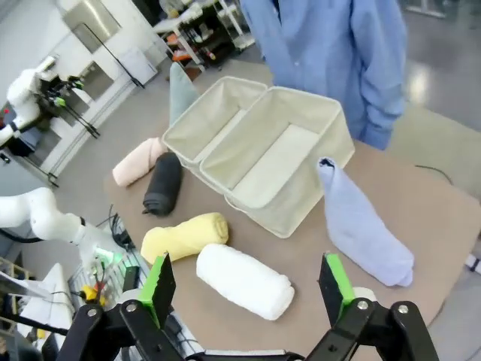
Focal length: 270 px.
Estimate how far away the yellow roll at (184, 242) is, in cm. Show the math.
Actual size ≈ 7.6 cm
Endpoints: (180, 224), (188, 255)
Size in pixels = √((188 - 180)² + (255 - 224)²) = 32 px
Depth = focal length × actual size / size in pixels = 270 × 7.6 / 32 = 64.1 cm
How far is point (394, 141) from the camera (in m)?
1.566
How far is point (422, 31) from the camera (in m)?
1.922
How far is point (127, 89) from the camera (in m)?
4.019
